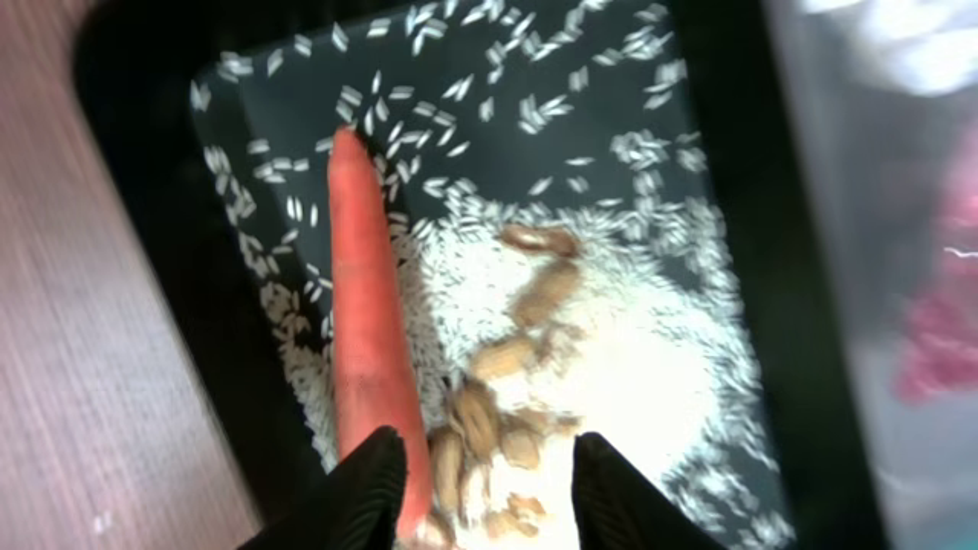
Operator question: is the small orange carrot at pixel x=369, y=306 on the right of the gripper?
no

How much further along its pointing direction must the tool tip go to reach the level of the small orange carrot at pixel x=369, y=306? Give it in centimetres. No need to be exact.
Roughly 6 centimetres ahead of the tips.

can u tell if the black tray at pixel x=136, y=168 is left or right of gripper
Left, as far as I can tell.

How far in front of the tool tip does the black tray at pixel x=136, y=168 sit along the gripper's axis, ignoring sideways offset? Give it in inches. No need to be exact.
Roughly 3 inches.

